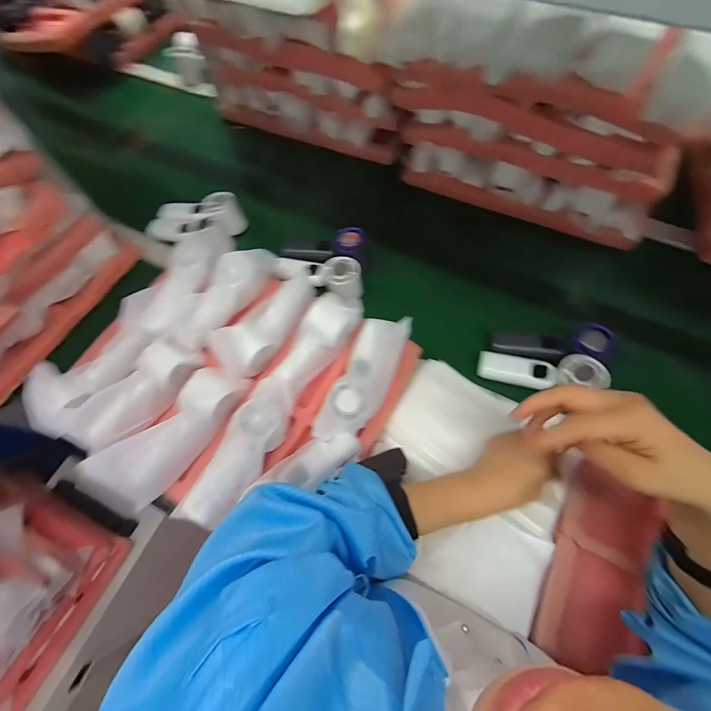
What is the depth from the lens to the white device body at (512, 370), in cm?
47.8
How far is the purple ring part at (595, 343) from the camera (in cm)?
45.9
